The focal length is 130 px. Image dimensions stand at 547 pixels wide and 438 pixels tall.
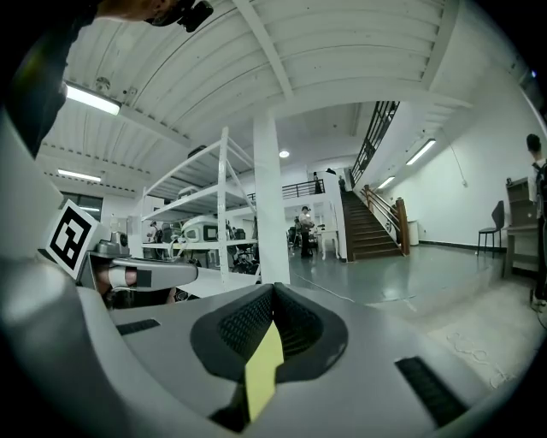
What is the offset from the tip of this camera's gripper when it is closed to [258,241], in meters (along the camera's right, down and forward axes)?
(-0.146, 0.158, 1.120)

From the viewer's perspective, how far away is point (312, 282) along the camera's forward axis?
5.810ft

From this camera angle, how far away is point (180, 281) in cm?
12.7

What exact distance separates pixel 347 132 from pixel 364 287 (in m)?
6.662

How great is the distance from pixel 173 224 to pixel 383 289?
2.551 meters

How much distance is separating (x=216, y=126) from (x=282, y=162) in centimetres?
525.3

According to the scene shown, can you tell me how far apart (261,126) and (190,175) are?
1048mm

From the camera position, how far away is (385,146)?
7.464 feet

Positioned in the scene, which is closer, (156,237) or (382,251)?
(382,251)

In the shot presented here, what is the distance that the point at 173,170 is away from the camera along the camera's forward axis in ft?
3.937

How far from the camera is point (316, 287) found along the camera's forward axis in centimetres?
158.5

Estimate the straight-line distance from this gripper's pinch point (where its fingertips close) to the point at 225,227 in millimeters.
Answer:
826

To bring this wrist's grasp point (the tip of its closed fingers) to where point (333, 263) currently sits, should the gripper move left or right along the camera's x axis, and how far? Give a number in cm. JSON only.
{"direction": "right", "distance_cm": 131.7}

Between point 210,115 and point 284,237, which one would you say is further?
point 210,115

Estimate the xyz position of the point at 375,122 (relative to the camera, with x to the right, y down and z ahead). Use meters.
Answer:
(2.806, -2.691, 2.523)

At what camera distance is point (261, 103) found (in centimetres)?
139.0

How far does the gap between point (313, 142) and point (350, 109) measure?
2.434 meters

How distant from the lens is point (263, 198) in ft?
4.150

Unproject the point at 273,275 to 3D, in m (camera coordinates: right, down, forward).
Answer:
(-0.013, 0.542, 1.188)

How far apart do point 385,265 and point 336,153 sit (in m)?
5.794

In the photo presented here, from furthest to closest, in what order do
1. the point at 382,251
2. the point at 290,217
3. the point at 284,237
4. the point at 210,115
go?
1. the point at 290,217
2. the point at 382,251
3. the point at 210,115
4. the point at 284,237

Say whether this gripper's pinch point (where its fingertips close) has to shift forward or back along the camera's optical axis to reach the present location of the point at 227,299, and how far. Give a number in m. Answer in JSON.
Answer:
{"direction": "back", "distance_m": 0.032}

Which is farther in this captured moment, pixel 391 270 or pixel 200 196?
pixel 391 270

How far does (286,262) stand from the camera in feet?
4.241

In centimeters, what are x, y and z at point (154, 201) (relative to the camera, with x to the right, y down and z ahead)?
(-462.3, -70.5, 388.9)

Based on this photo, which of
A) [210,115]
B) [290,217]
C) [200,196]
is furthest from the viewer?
[290,217]

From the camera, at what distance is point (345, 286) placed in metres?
1.469
